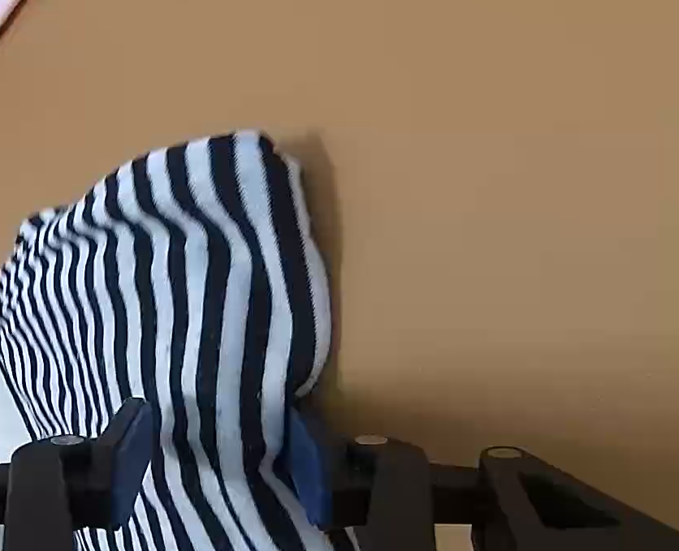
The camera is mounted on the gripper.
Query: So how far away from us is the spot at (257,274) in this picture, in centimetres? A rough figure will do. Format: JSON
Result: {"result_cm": 17}
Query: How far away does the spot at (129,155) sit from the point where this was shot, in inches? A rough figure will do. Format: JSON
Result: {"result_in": 10}
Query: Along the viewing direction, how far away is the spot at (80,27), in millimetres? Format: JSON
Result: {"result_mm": 285}
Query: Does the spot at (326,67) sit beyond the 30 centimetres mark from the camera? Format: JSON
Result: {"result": false}
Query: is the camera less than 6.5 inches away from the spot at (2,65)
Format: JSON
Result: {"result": false}
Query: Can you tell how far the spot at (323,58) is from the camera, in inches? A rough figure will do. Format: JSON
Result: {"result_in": 7}
